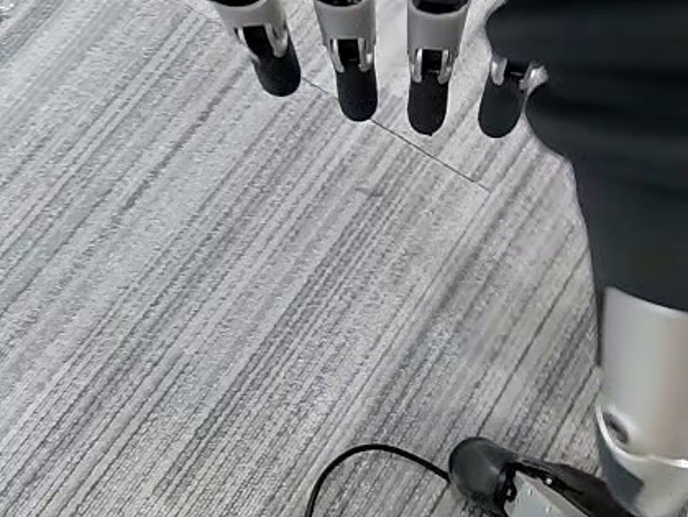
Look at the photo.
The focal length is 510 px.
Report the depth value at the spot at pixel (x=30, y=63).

about 0.659 m

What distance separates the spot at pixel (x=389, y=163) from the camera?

about 0.580 m

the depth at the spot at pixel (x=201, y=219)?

about 0.586 m

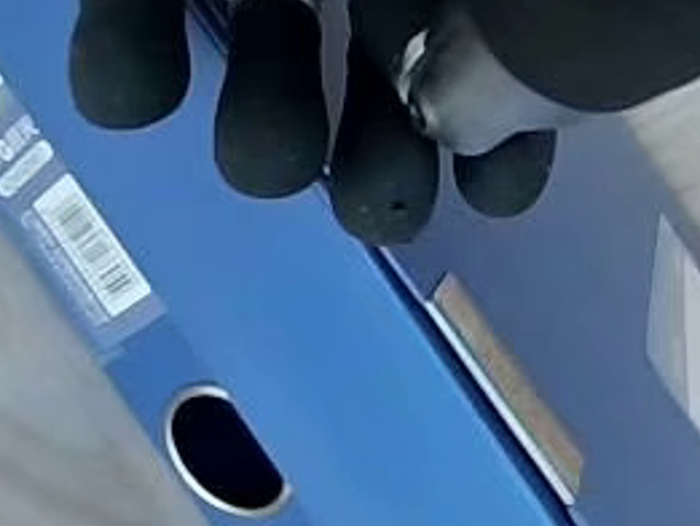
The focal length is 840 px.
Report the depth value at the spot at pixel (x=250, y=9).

about 0.114 m

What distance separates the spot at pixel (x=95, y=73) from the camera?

about 0.103 m

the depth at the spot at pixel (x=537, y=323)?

about 0.145 m

